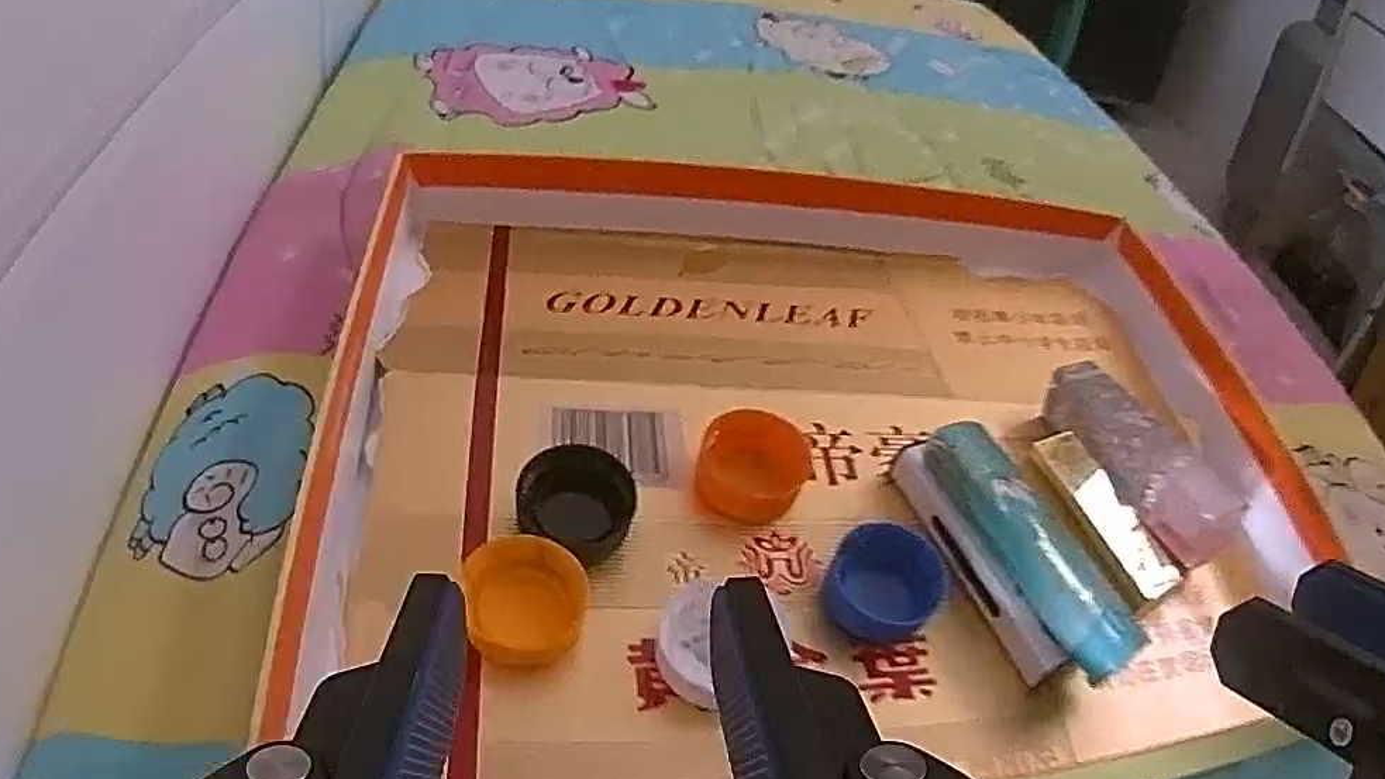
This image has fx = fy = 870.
Let's figure out how wide the orange cap near (x=754, y=462) is. Give it in millimeters. No need to be exact.
=> ~31 mm.
